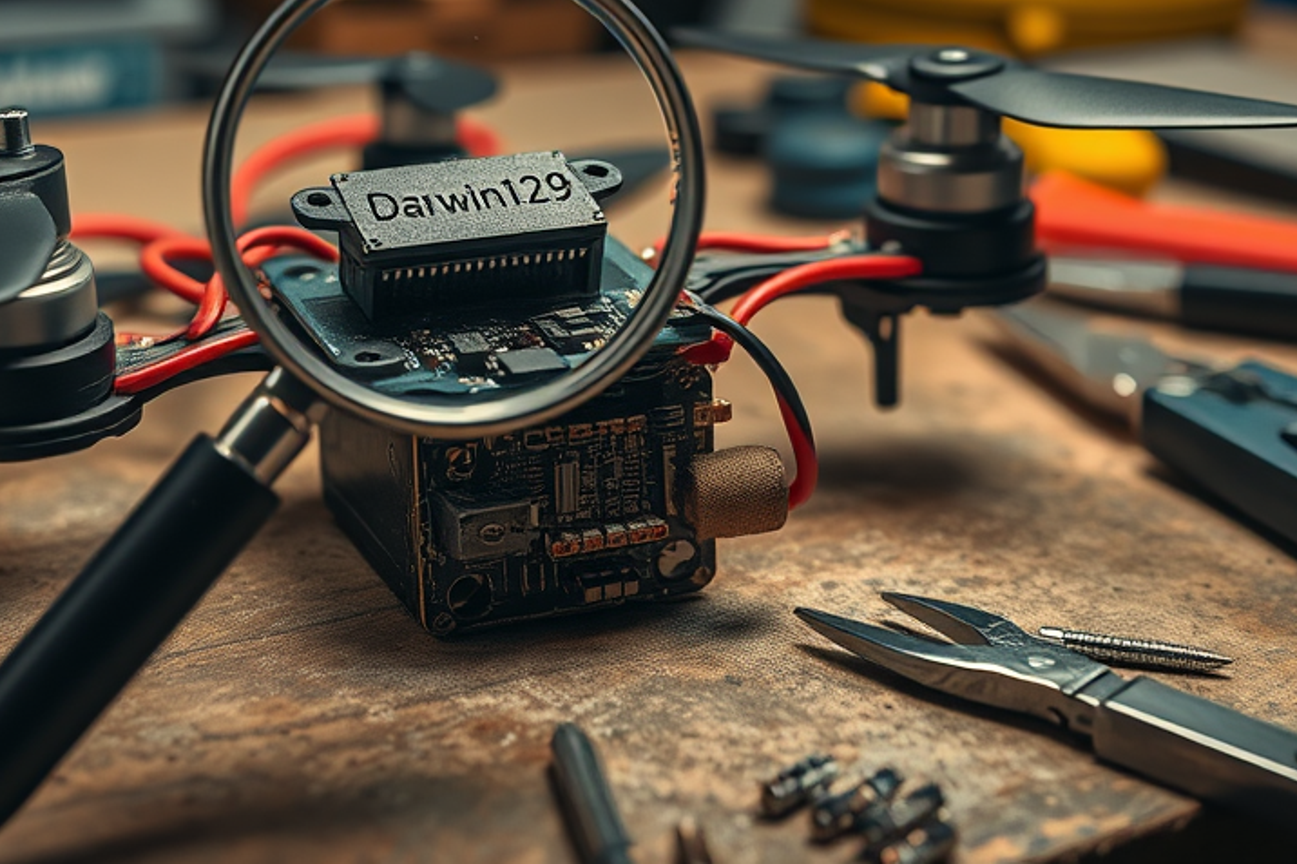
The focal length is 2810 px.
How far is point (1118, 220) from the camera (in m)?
0.500
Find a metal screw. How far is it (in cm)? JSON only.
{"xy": [1136, 651], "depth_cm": 36.8}
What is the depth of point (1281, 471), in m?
0.400
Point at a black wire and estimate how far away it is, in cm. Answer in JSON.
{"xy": [763, 364], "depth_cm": 38.9}
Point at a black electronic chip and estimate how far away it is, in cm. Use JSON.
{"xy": [462, 230], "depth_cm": 37.3}
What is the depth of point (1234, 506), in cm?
41.1
